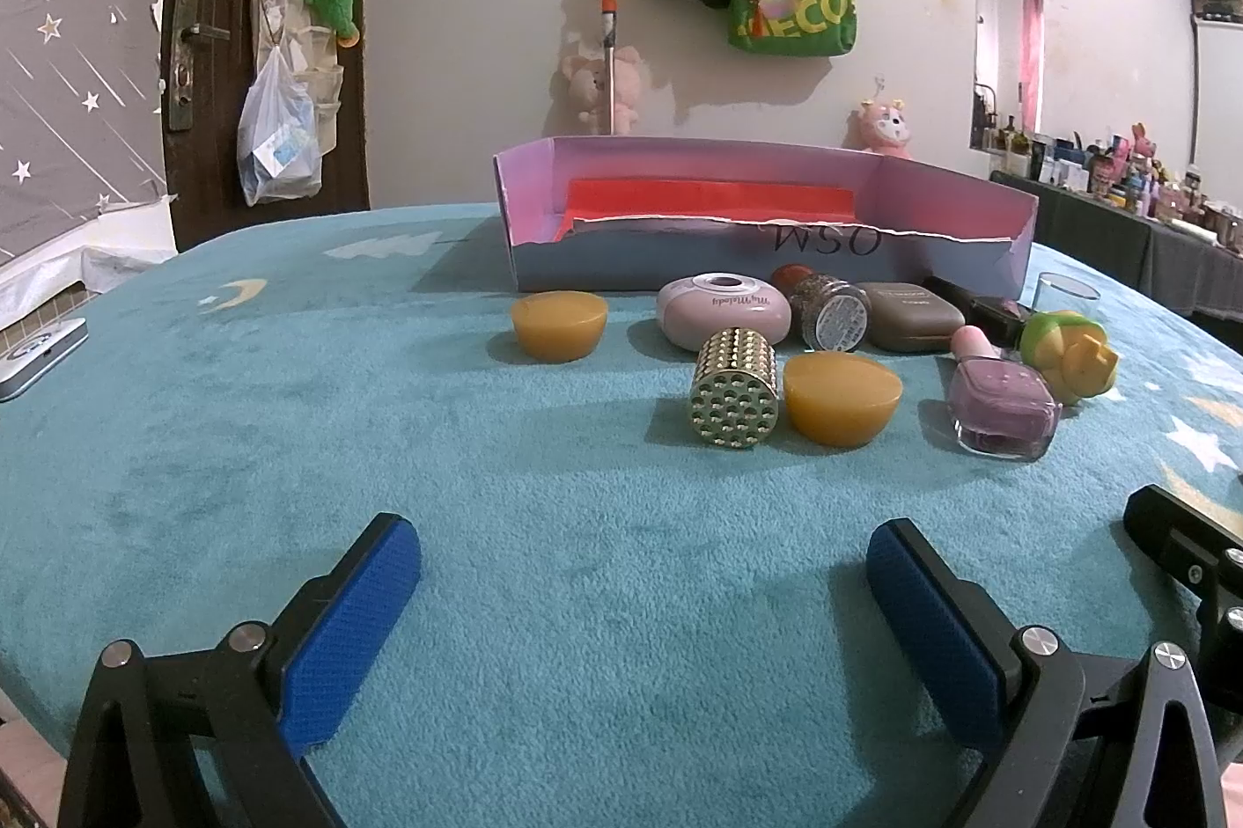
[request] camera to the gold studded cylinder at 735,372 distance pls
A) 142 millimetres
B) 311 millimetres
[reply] A
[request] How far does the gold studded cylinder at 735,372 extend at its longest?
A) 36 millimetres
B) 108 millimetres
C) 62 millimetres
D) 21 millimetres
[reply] A
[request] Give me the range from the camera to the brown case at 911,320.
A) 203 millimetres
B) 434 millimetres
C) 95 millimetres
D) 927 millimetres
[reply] A
